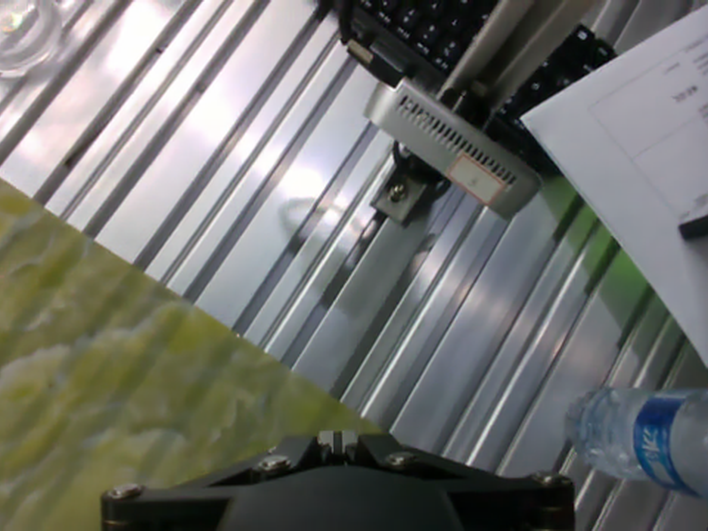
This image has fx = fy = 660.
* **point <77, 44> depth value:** 472 mm.
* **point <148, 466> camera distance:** 434 mm.
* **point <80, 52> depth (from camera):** 472 mm.
